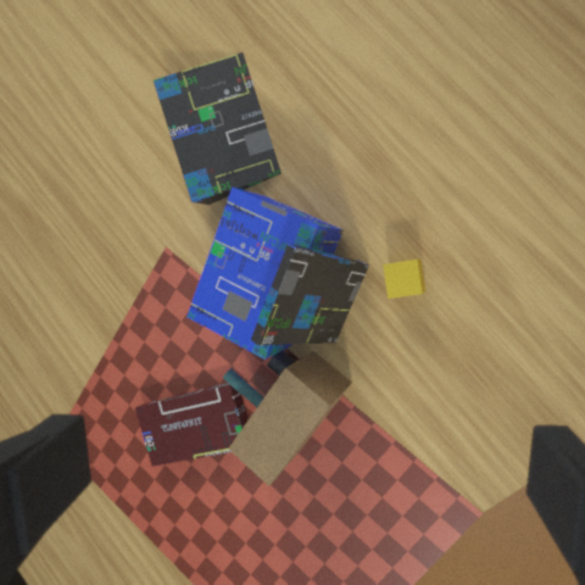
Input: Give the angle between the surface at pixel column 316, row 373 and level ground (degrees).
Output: 90
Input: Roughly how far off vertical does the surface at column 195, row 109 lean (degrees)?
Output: 71
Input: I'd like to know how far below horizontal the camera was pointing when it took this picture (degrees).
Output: 67
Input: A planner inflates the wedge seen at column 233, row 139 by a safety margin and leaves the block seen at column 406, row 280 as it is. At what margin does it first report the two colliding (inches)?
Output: 5.3
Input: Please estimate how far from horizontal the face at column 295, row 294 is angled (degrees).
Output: 69
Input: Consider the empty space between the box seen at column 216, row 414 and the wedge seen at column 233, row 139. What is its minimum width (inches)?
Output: 7.2
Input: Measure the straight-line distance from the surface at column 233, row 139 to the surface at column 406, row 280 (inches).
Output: 8.5
